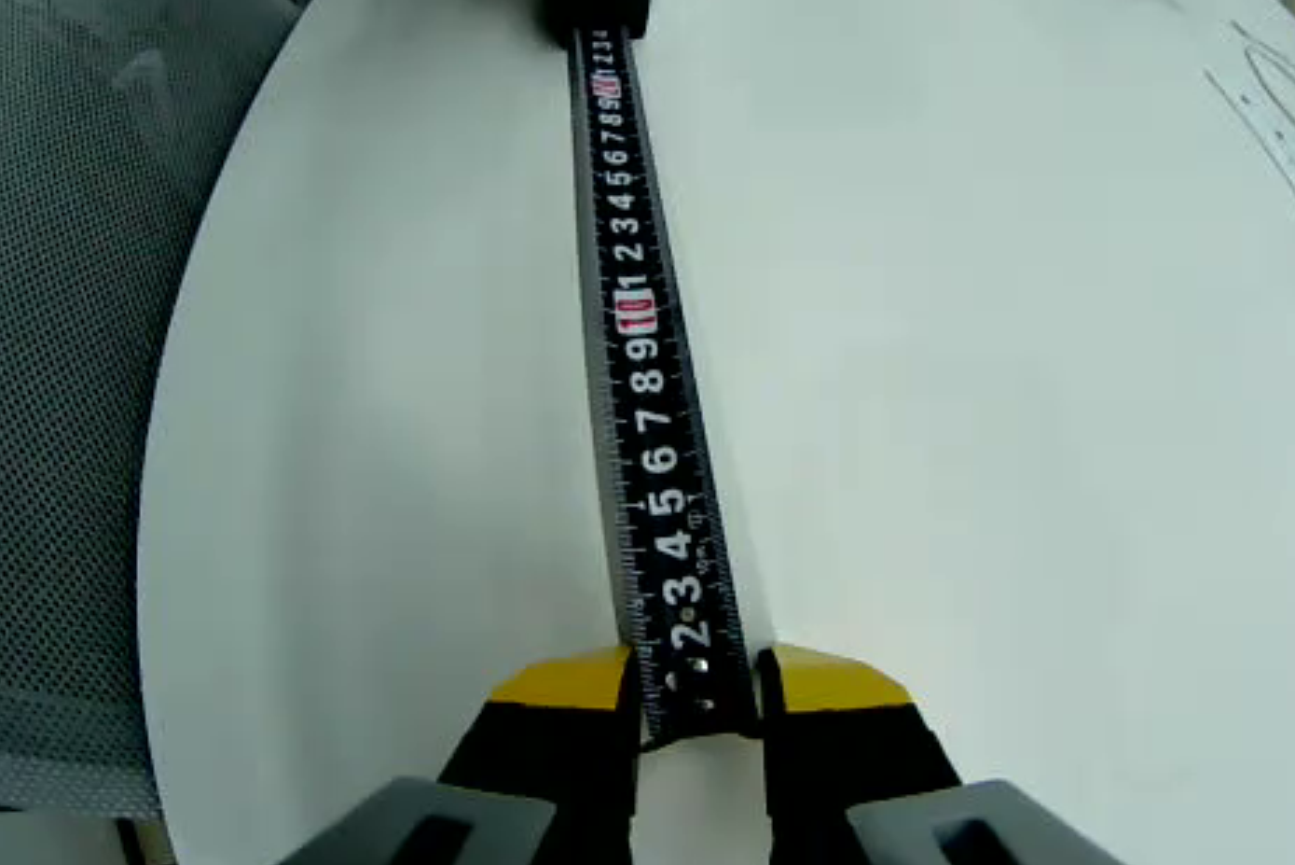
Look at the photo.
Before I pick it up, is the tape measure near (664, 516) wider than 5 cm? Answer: no
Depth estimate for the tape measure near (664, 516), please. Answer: approximately 13.1 cm
